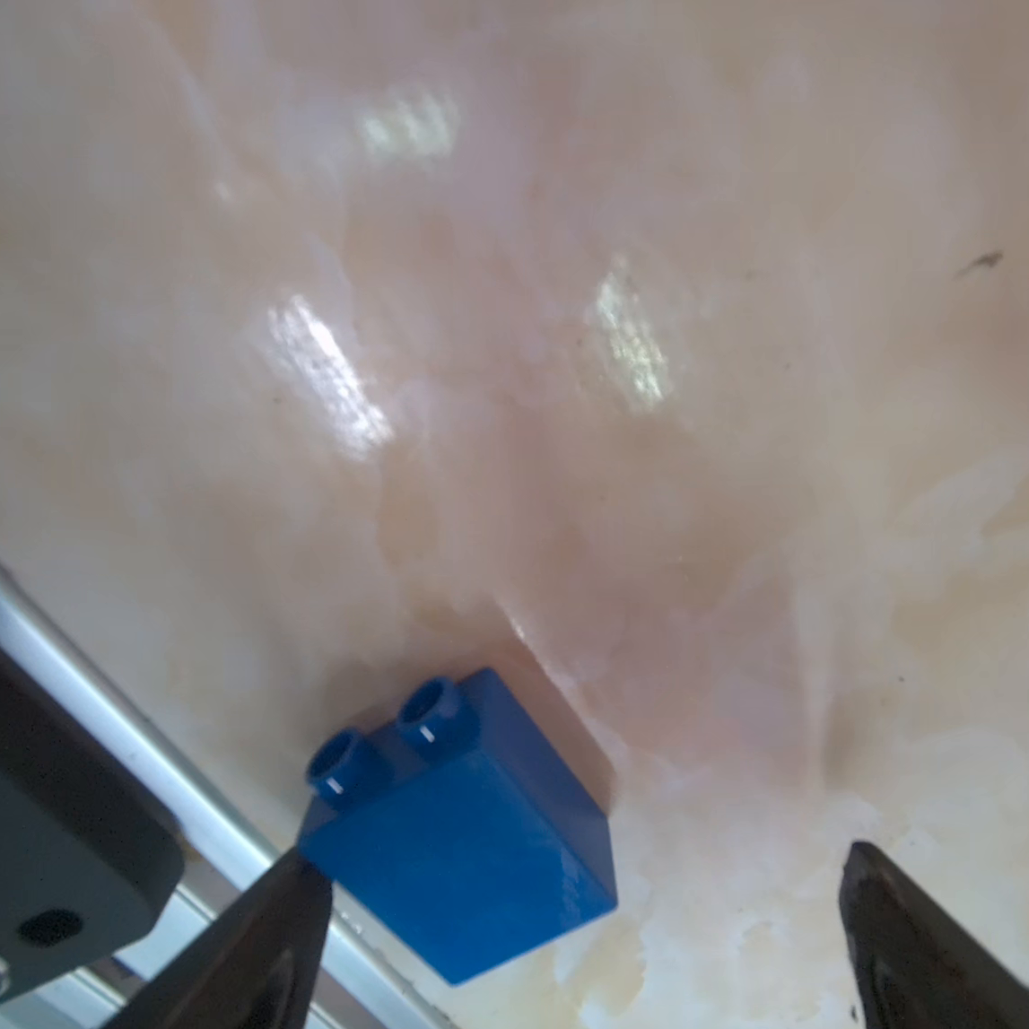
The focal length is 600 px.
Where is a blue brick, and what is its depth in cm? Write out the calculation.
Position in the image: (456, 824)
Edges: (374, 731), (538, 944)
Apparent span = √((538 - 374)² + (944 - 731)²) = 269 px
Physical span ≈ 4.1 cm
Distance = focal length · physical span / apparent span = 600 · 4.1 / 269 = 9.1 cm
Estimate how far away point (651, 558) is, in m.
0.088
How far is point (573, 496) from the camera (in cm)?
8.4
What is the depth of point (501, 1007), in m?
0.127
